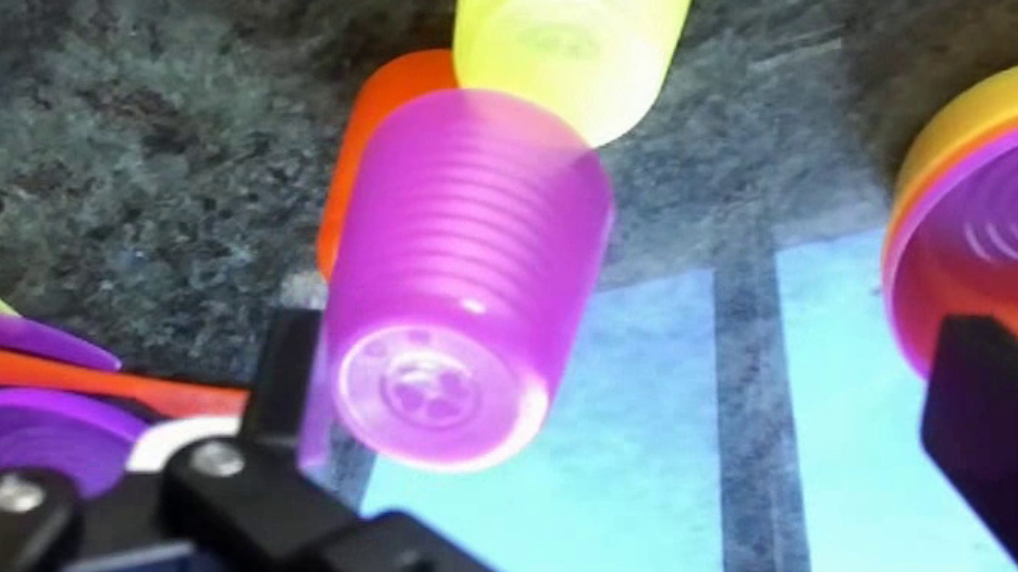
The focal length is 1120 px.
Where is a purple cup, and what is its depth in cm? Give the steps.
Pixel: (483, 202)
Edge pixels: (408, 463), (513, 98)
Size in pixels = sqrt((513 - 408)**2 + (463 - 98)**2) = 380 px
Actual size ~ 9.9 cm
Distance = focal length * actual size / size in pixels = 1120 * 9.9 / 380 = 29.2 cm
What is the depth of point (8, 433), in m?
0.57
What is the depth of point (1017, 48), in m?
0.36
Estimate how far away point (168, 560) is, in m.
0.11
